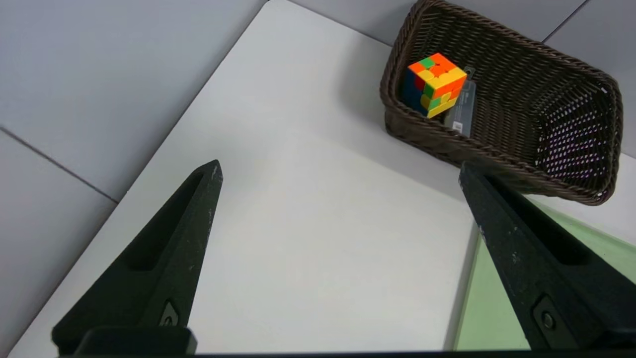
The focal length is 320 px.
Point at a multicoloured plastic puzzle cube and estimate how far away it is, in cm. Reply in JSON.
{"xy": [434, 78], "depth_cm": 41.2}
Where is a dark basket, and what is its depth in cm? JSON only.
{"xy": [546, 132], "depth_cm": 48.5}
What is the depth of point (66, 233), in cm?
33.2
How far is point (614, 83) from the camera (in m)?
0.421
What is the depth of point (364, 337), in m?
0.362
